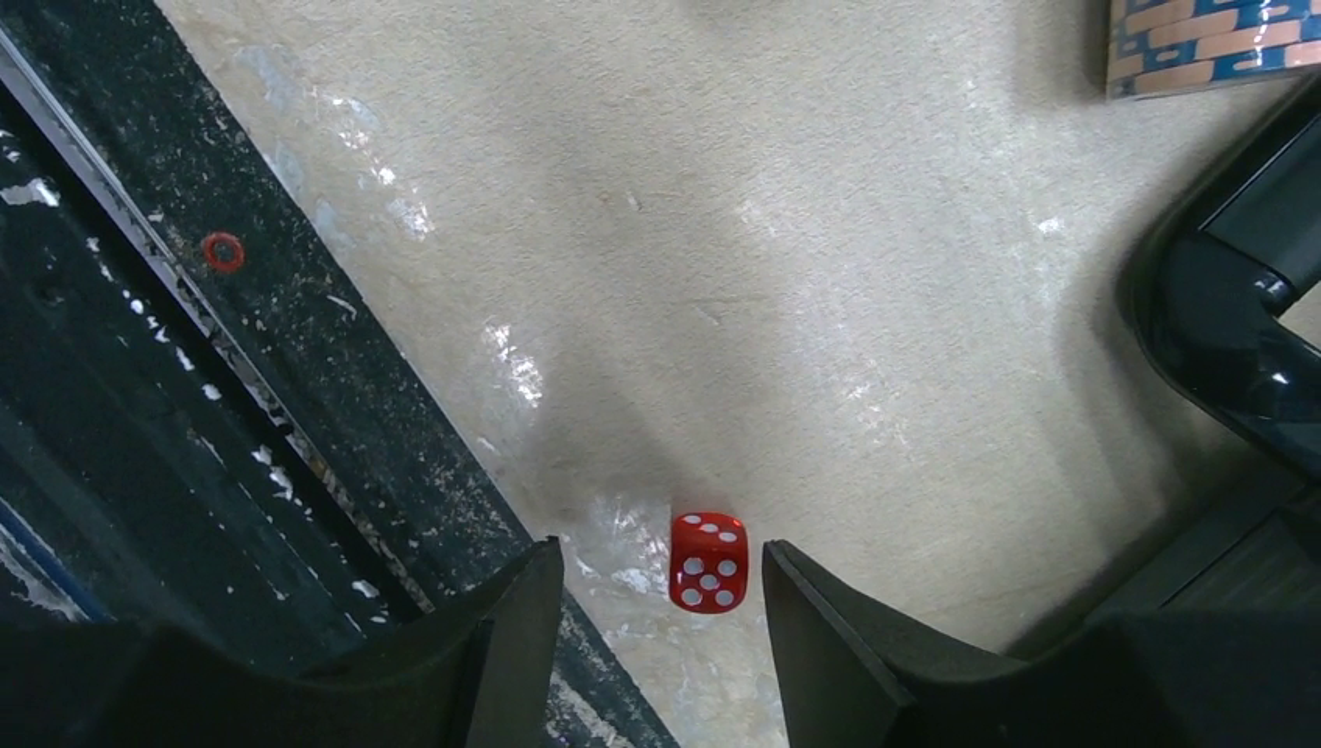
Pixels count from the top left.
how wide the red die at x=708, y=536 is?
The red die at x=708, y=536 has a width of 1.7 centimeters.
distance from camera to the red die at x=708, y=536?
From the viewpoint of this photo, the red die at x=708, y=536 is 15.3 centimeters away.
